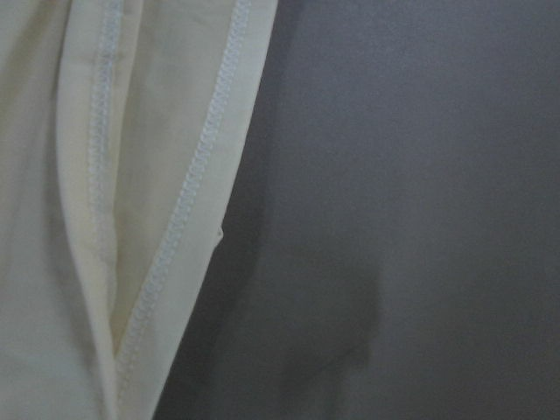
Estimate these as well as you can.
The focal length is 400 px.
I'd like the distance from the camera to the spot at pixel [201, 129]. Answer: Roughly 6.9 inches.
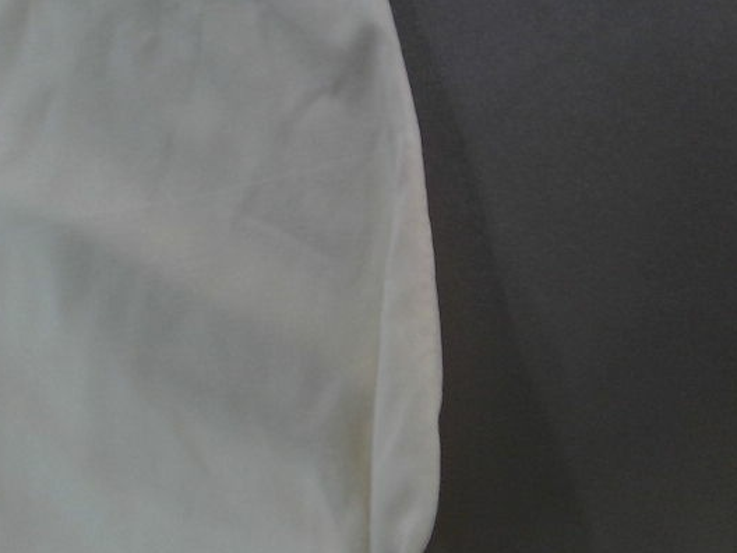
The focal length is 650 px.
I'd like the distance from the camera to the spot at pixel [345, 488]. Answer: Roughly 6.9 inches.
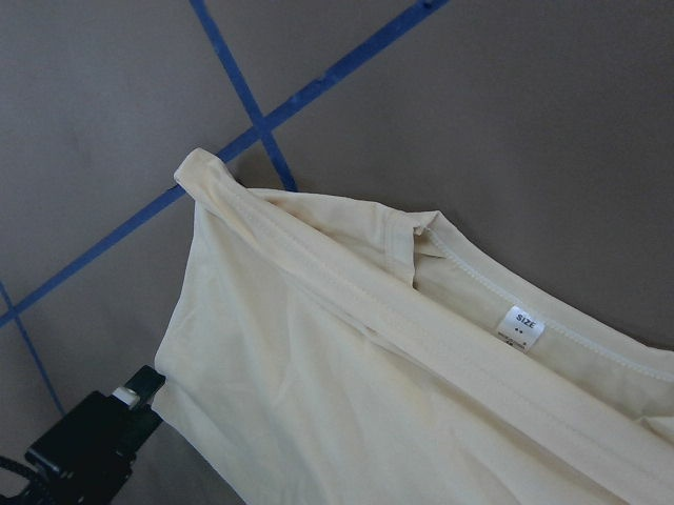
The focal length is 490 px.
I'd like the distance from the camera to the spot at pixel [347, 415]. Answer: Roughly 13.0 inches.
